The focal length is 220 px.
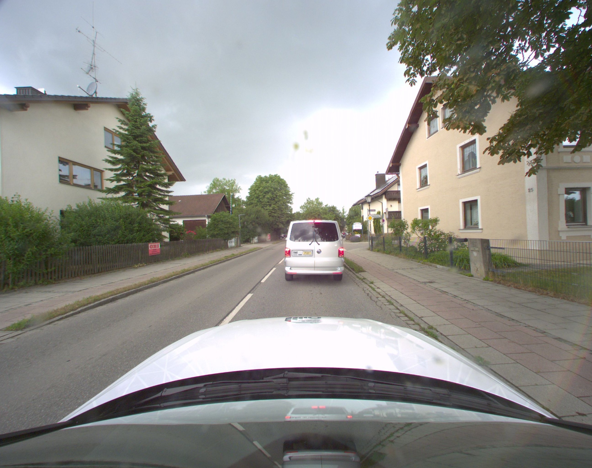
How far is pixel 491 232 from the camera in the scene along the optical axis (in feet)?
32.0

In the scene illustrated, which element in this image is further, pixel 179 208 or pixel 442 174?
pixel 179 208

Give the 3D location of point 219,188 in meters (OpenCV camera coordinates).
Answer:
(-15.71, -8.61, 43.35)

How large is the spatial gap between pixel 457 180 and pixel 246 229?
27141 mm

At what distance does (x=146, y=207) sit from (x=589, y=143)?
1667 centimetres

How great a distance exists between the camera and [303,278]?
704 centimetres

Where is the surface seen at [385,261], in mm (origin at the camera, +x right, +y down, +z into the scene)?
(4029, 1345, 10464)

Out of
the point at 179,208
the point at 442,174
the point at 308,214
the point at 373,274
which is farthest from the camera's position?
the point at 308,214

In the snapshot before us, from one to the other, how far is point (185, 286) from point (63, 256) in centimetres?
401

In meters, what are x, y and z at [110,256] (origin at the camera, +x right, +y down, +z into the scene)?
(-7.57, 0.92, 8.82)

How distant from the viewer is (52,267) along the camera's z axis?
6859 mm

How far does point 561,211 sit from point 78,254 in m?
17.0

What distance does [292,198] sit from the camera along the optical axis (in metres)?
50.4

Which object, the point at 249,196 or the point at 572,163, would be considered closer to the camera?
the point at 572,163

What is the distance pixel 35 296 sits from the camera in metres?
5.42

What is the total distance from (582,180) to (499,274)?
5900mm

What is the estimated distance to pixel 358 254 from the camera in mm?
14352

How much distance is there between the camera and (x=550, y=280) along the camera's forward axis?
5.10 m

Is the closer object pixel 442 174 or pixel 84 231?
pixel 84 231

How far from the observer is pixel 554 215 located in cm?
799

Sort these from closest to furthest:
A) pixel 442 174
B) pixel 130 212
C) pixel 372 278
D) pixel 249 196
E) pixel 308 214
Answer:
pixel 372 278
pixel 130 212
pixel 442 174
pixel 249 196
pixel 308 214

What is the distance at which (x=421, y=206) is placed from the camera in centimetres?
1479

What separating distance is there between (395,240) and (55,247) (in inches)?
626
